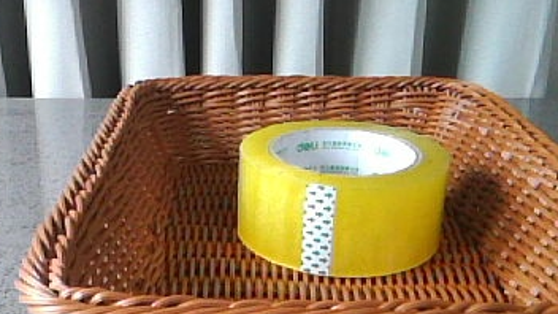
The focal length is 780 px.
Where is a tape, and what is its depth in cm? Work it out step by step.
Position in the image: (341, 199)
Endpoints: (238, 193), (442, 203)
Size in the image = √((442 − 238)² + (203 − 193)²) = 204 px
True size ≈ 10.7 cm
Depth = focal length × true size / size in the image = 780 × 10.7 / 204 = 40.9 cm
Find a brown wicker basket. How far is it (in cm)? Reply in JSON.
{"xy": [555, 289], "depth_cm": 34.6}
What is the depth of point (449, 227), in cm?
45.6
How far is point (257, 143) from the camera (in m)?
0.427
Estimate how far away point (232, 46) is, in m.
0.750
